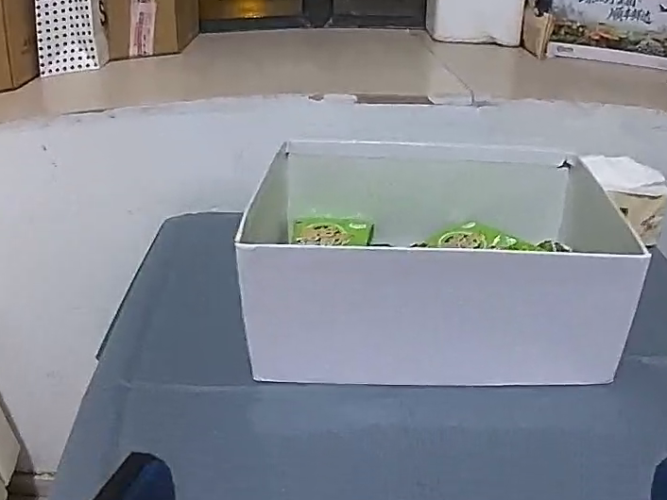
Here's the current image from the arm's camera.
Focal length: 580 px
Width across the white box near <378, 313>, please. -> About 27.9 cm, judging by the image.
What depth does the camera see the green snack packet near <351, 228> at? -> 55.2 cm or so.
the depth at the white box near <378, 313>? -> It's roughly 39.6 cm from the lens.
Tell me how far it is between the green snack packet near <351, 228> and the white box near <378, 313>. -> It's about 17.7 cm.
